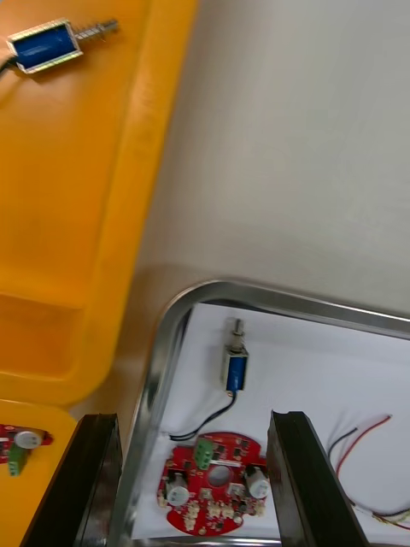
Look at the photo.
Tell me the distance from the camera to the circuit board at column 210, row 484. 0.262 meters.
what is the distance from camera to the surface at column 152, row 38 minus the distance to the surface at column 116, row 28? -0.046 meters.
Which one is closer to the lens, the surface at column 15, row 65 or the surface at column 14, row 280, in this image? The surface at column 15, row 65.
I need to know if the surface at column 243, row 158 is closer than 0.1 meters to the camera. No.
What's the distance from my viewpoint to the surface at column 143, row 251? 0.211 meters.
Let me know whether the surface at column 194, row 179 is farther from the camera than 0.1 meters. Yes.
